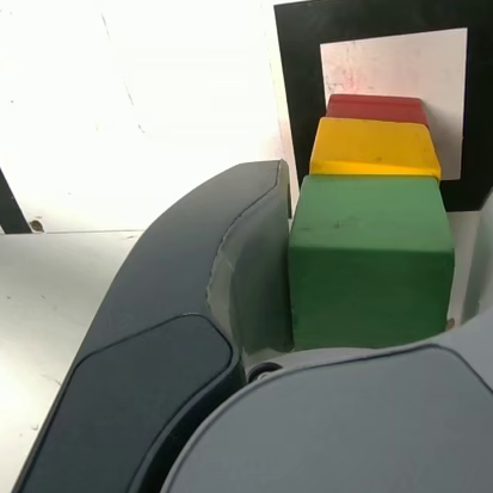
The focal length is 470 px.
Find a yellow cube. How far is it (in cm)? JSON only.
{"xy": [351, 147], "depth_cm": 15.2}
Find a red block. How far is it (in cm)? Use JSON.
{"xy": [394, 109], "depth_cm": 19.5}
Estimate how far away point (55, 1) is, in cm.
21.2
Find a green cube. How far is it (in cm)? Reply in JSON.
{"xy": [388, 285], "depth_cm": 11.3}
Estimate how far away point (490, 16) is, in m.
0.189
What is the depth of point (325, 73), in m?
0.210
